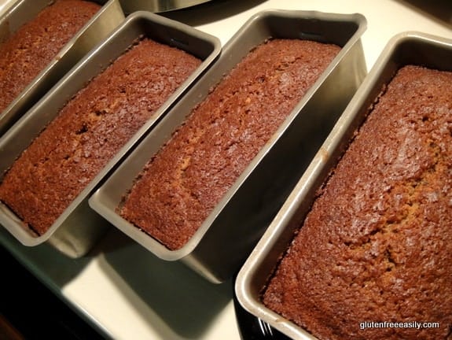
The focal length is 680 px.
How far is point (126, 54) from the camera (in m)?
0.51
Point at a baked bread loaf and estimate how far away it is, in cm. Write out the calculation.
Location: (222, 138)
Opposite edges: (141, 228), (310, 41)
Apparent size = √((310 - 141)² + (228 - 41)²) = 252 px
True size ≈ 16.0 cm
Depth = focal length · true size / apparent size = 680 · 16.0 / 252 = 43.2 cm
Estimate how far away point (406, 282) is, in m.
0.35
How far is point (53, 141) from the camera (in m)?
0.47
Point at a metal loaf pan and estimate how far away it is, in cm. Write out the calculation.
Location: (273, 157)
Opposite edges: (163, 258), (351, 15)
Apparent size = √((351 - 163)² + (258 - 15)²) = 307 px
True size ≈ 19.0 cm
Depth = focal length · true size / apparent size = 680 · 19.0 / 307 = 42.1 cm
